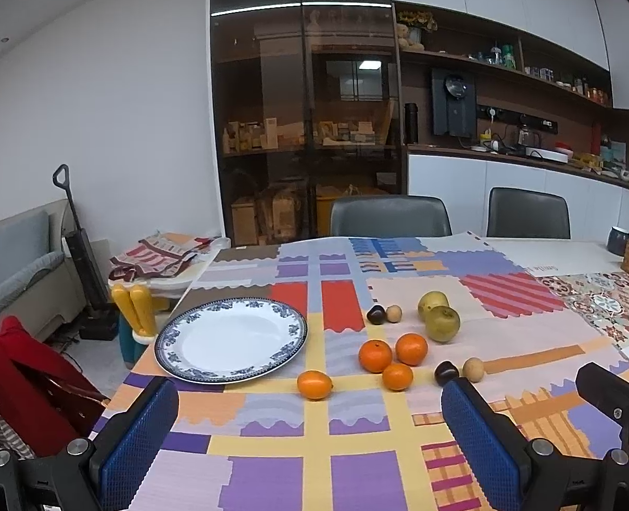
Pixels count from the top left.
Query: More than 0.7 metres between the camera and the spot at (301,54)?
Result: yes
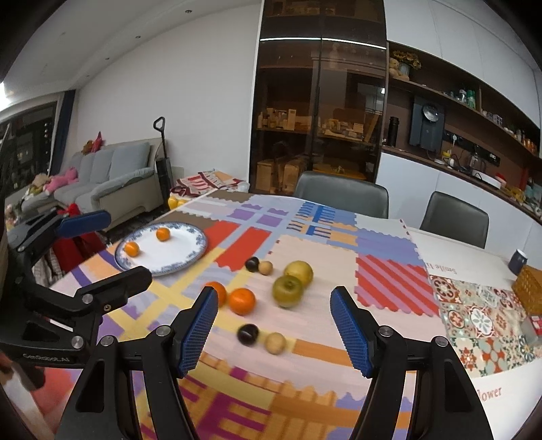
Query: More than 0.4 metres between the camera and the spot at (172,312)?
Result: no
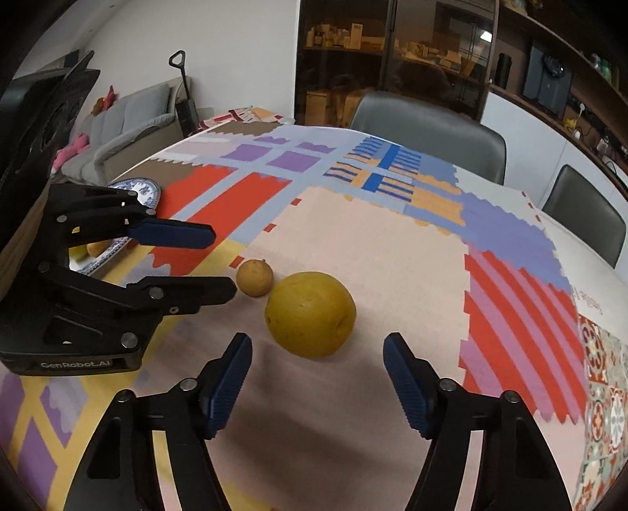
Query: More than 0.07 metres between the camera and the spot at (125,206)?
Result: yes
